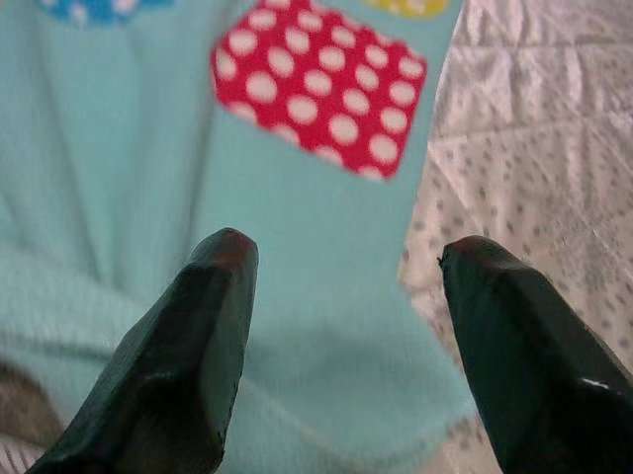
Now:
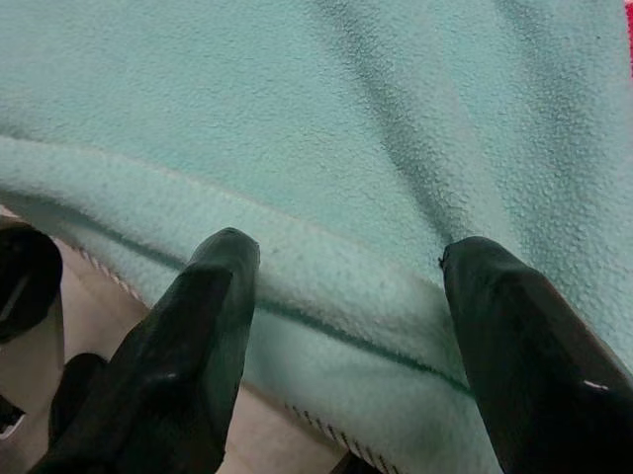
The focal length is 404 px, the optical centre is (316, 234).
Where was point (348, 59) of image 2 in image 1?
out of view
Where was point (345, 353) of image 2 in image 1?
out of view
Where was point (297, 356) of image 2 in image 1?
out of view
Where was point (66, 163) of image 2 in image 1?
out of view
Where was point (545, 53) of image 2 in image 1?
[139, 72]
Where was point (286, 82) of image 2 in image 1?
out of view
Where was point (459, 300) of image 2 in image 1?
on the gripper
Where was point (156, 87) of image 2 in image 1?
out of view
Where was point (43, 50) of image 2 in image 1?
out of view
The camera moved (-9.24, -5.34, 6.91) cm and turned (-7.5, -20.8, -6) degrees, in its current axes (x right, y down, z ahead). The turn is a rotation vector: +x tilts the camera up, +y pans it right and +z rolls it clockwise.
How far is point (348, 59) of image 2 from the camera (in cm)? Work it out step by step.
In image 1: out of view, so can't triangulate
Depth by eye ≈ 15.5 cm
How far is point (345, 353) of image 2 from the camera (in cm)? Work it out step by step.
In image 1: out of view, so can't triangulate
Depth by eye ≈ 11.0 cm
